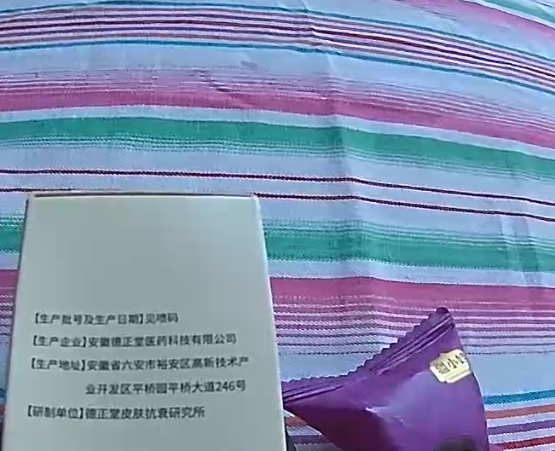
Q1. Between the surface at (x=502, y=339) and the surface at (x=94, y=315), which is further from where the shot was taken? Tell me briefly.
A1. My answer is the surface at (x=502, y=339).

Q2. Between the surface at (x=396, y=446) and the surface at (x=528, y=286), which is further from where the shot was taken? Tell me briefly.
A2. My answer is the surface at (x=528, y=286).

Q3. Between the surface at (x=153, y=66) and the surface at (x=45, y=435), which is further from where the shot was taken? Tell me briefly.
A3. My answer is the surface at (x=153, y=66).

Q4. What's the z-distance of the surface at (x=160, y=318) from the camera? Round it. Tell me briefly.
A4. It's about 10cm away.

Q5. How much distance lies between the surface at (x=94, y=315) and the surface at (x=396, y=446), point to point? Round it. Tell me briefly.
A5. Best guess: 7cm.

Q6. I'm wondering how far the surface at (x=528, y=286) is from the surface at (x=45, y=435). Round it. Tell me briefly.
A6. 17cm or so.

